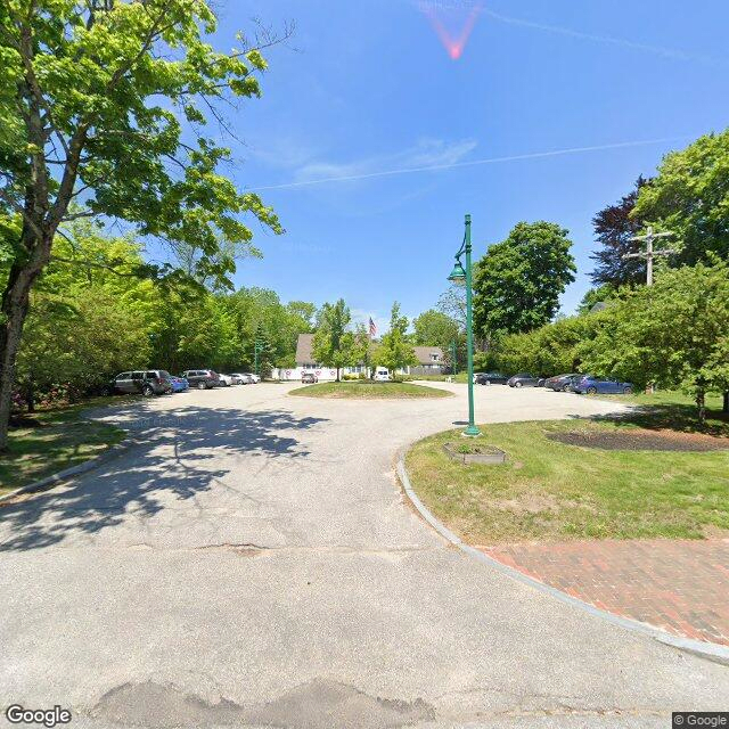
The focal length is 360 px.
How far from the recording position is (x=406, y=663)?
9.57ft

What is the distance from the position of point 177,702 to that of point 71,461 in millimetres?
7642

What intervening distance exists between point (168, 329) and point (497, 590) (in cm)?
3840

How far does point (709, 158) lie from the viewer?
2325 cm

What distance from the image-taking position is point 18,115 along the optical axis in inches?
317

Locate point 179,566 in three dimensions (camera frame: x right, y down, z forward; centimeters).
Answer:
(-217, 238, 427)

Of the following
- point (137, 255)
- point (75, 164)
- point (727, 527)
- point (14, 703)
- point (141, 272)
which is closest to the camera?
point (14, 703)

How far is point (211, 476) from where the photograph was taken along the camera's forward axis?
24.7 feet

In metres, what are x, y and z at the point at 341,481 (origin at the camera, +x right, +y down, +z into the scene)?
(-0.47, 2.37, 7.37)

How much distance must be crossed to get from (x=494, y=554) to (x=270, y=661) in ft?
9.58

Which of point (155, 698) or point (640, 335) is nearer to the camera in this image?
point (155, 698)

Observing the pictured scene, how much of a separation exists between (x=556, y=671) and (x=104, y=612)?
4.04 meters

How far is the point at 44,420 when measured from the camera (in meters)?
13.5

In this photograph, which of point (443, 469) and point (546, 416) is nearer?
point (443, 469)

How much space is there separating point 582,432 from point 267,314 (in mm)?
63113

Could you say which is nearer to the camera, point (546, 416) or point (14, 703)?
point (14, 703)

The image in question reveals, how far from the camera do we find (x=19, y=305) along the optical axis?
8820mm

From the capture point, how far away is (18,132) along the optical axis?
6.98m

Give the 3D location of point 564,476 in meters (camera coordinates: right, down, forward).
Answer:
(3.90, 2.19, 7.10)

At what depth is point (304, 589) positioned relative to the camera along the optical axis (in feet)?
12.7

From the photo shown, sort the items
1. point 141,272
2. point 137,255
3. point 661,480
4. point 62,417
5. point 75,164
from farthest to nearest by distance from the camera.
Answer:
1. point 137,255
2. point 62,417
3. point 141,272
4. point 75,164
5. point 661,480

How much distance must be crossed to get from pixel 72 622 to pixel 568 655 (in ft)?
14.4

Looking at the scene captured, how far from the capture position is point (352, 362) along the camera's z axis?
1264 inches
